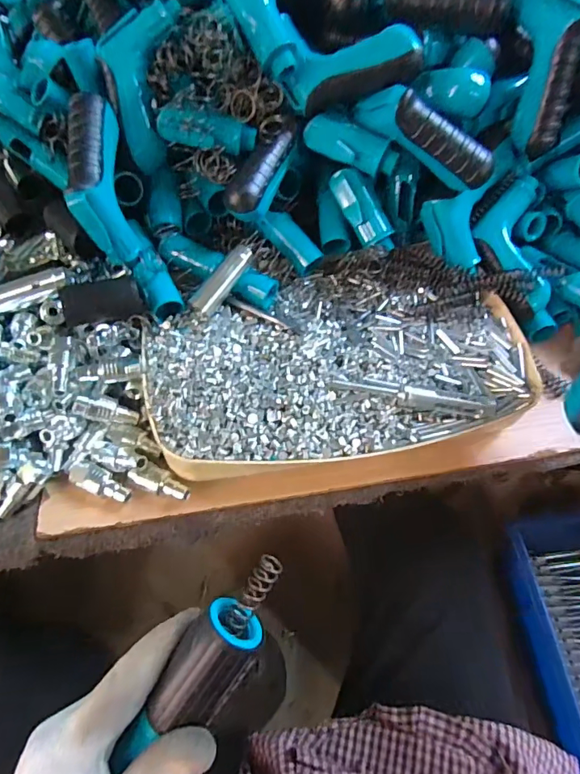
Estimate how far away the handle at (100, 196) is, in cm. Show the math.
Edge pixels: (77, 93), (158, 316)
Real size ~ 21.6 cm
Apparent size = sqrt((158 - 77)**2 + (316 - 93)**2) = 237 px
Focal length ~ 460 px
Depth = focal length * real size / apparent size = 460 * 21.6 / 237 = 41.9 cm
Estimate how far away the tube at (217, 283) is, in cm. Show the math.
Edge pixels: (249, 246), (195, 312)
Real size ~ 7.6 cm
Apparent size = sqrt((249 - 195)**2 + (312 - 246)**2) = 85 px
Depth = focal length * real size / apparent size = 460 * 7.6 / 85 = 41.1 cm
